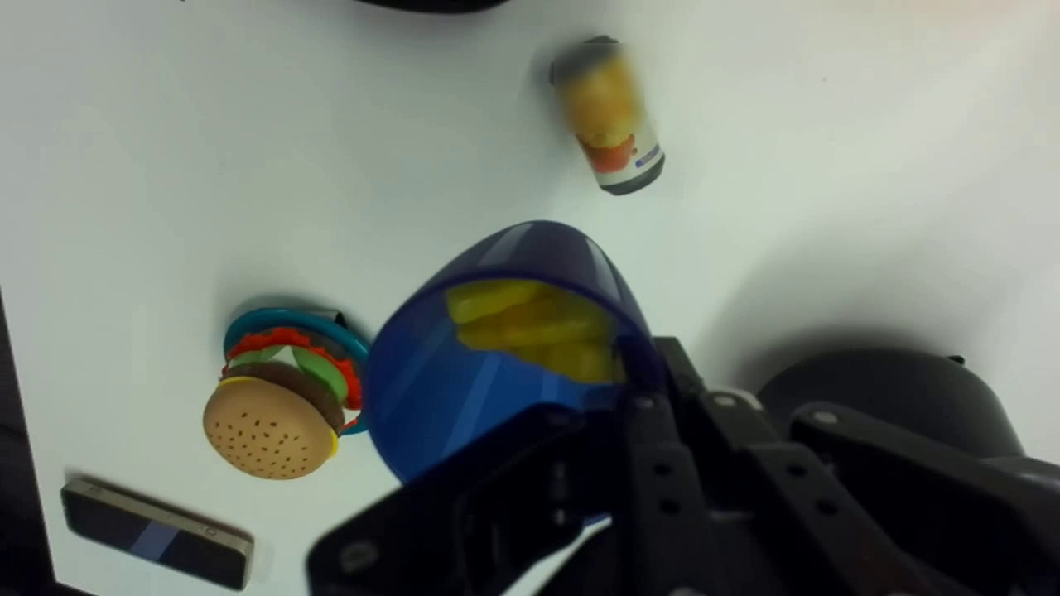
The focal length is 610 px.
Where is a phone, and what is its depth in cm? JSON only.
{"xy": [130, 524], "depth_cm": 45.8}
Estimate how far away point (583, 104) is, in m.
0.216
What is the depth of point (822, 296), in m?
0.275
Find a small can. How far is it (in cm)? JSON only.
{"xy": [590, 75], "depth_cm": 20.9}
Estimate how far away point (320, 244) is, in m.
0.299
